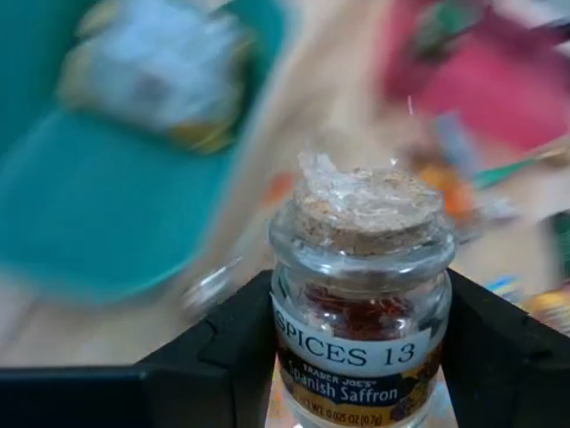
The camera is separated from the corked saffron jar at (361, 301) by 6.9 cm.
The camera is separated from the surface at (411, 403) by 7.7 cm.
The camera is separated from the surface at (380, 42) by 50.3 cm.
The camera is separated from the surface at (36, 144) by 32.1 cm.
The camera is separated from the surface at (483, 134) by 47.5 cm.
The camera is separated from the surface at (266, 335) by 8.3 cm.
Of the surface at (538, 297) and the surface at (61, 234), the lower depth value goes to the surface at (61, 234).
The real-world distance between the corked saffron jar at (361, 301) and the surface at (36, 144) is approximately 33.6 cm.
